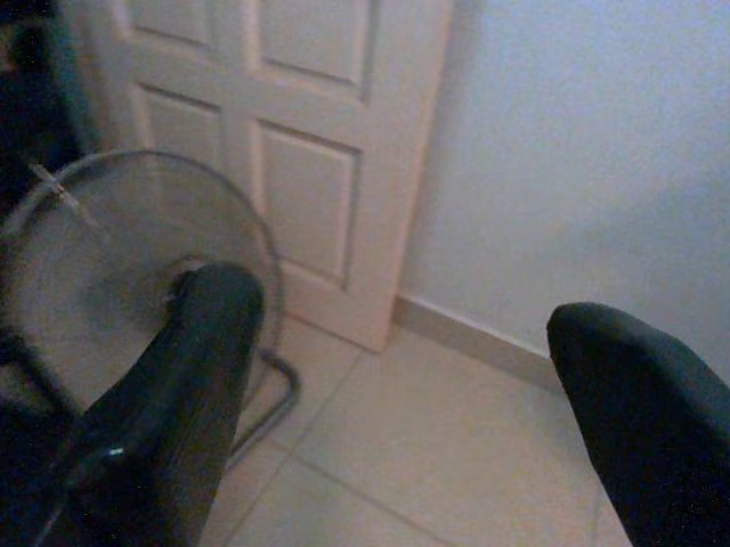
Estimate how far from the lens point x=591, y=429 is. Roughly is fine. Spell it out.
Nine centimetres.
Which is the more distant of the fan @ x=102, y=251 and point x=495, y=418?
Point x=495, y=418.
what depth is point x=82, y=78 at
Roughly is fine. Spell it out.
Ninety-six centimetres.
